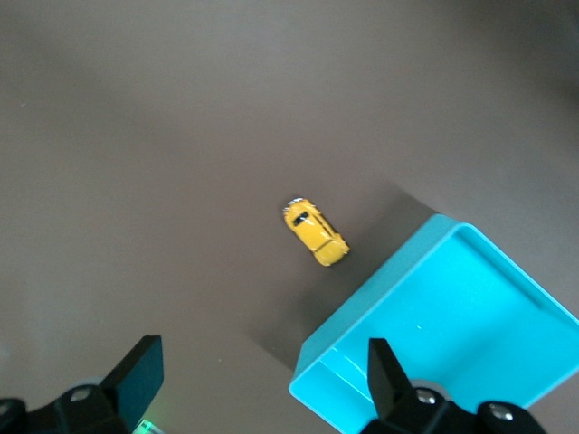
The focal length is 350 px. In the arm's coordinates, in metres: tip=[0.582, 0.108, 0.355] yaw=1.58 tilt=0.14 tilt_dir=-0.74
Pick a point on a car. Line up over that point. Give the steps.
Car: at (306, 221)
Where the gripper would land: (304, 209)
Error right in the image ≈ 0.003 m
Error up in the image ≈ -0.016 m
Image right, in the arm's axes = (cos(yaw), sin(yaw)) = (cos(1.58), sin(1.58)) = (-0.009, 1.000)
Image up, in the arm's axes = (-sin(yaw), cos(yaw)) = (-1.000, -0.009)
Move = error right × image right + error up × image up = 0.003 × (-0.009, 1.000) + (-0.016) × (-1.000, -0.009) = (0.016, 0.003) m
New position = tip + move = (0.582, 0.108) + (0.016, 0.003) = (0.598, 0.111) m
Distance to move = √(0.016² + 0.003²) = 0.016 m
Already lined up (within 0.02 m)? 0.016 < 0.02, so yes
